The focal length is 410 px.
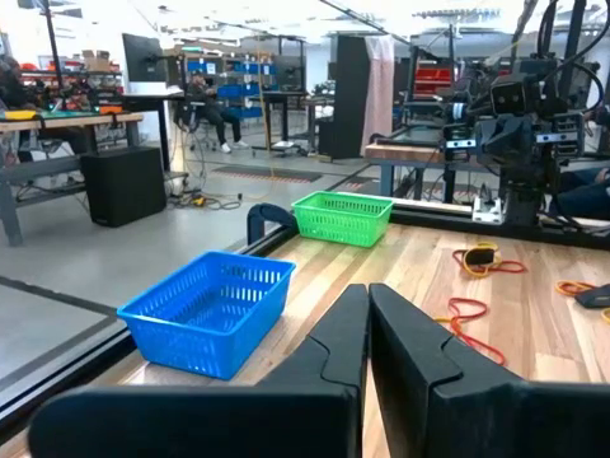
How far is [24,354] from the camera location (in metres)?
1.83

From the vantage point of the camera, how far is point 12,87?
10.258 ft

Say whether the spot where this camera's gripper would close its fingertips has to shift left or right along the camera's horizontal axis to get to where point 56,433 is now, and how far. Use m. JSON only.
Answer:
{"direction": "left", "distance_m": 0.039}

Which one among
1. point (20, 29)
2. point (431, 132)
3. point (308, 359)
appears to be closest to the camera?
point (308, 359)

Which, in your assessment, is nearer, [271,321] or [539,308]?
[271,321]

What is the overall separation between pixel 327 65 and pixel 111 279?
11.815 feet

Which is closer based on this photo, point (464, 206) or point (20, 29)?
point (464, 206)

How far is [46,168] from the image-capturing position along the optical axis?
320.0 cm

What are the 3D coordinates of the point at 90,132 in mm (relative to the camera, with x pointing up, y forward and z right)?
(787, 3494, -1750)

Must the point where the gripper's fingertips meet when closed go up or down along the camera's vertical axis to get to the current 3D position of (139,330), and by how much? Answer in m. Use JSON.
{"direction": "down", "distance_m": 0.066}

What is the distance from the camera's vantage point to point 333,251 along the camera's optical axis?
0.64 meters

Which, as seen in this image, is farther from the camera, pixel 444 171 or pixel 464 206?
pixel 444 171

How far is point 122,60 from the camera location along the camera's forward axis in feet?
11.69

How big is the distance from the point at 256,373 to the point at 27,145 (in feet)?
12.26

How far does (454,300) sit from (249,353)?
254mm

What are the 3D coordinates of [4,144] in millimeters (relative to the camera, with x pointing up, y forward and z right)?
(608, 3100, -2159)

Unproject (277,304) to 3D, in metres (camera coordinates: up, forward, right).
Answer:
(-0.080, 0.436, -0.028)

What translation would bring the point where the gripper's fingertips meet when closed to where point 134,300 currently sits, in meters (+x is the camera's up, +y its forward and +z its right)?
(-0.045, 0.273, -0.171)

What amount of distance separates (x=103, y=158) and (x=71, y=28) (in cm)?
185.2

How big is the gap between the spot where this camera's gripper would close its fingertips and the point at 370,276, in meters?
0.46

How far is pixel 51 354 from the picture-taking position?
182.6cm

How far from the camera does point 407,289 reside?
0.52m

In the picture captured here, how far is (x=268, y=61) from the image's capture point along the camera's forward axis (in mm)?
4933

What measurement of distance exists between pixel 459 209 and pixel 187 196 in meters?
3.61

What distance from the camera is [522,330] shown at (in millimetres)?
424

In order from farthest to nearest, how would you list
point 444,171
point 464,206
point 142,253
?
1. point 142,253
2. point 444,171
3. point 464,206

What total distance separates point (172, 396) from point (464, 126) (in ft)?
2.06
